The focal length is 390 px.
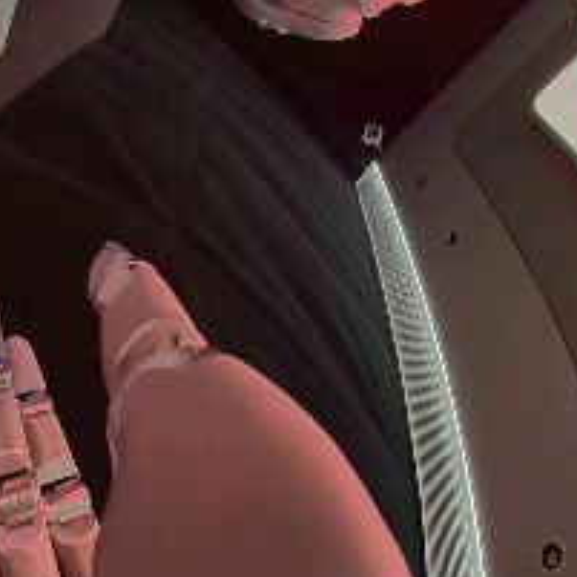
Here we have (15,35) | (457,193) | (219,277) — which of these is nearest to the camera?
(15,35)

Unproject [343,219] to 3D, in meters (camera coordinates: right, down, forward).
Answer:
(0.301, -0.300, 2.176)

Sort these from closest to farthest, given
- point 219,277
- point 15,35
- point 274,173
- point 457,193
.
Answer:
point 15,35
point 219,277
point 274,173
point 457,193

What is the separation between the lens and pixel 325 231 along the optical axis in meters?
1.863

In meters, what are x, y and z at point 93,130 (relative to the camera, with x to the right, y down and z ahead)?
(-0.481, -0.360, 0.923)

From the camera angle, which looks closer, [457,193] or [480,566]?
[480,566]

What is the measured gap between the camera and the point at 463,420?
5.140 feet

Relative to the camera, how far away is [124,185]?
916 mm

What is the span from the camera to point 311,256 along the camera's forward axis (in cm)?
159.5

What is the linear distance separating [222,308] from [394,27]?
2.406 m

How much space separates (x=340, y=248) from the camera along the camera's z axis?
75.56 inches

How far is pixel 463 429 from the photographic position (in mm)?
1549

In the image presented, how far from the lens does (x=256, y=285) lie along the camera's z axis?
1.175 meters

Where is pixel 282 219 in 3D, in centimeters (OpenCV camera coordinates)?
(-1.7, -21.3, 154.7)

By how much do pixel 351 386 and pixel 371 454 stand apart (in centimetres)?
20.5

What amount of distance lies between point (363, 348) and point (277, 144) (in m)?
0.880

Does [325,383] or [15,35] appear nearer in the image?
[15,35]

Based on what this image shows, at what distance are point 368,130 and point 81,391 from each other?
2748 millimetres

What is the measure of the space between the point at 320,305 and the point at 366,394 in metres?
0.315

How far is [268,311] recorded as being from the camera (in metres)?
1.167

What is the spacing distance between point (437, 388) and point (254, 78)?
165.6 centimetres

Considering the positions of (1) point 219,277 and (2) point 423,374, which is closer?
(1) point 219,277

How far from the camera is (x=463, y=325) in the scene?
5.880ft
